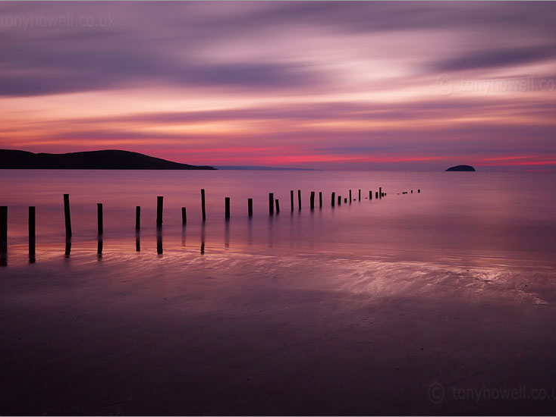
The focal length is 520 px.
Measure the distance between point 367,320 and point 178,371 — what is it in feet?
8.76

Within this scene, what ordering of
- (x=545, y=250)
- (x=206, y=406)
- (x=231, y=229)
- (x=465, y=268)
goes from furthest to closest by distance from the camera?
(x=231, y=229)
(x=545, y=250)
(x=465, y=268)
(x=206, y=406)

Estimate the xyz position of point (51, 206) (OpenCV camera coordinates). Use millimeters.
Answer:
(-14458, -117, 33040)

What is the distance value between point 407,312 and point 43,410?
4.62 metres

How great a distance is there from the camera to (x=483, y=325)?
6.56 metres

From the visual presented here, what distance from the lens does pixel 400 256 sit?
12915mm

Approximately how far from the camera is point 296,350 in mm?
5677

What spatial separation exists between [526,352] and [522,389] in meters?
0.91

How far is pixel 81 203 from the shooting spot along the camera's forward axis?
1429 inches

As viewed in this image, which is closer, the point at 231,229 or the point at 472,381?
the point at 472,381

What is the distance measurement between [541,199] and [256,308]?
44.2 m

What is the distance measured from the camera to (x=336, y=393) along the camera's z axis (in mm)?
4739

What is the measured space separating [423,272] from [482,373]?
198 inches

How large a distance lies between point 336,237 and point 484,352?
1183 centimetres

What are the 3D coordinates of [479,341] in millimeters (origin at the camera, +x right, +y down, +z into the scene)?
(2309, 1530, 5995)

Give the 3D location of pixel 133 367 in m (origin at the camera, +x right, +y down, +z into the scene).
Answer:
(-1.44, 1.59, 5.18)

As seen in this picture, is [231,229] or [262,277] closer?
[262,277]

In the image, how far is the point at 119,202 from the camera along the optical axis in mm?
39217

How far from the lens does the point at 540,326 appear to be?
21.6 ft

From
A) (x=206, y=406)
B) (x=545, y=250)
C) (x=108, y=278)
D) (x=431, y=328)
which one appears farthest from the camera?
(x=545, y=250)

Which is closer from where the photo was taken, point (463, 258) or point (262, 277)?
point (262, 277)

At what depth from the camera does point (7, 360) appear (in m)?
5.27

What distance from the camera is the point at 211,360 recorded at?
212 inches
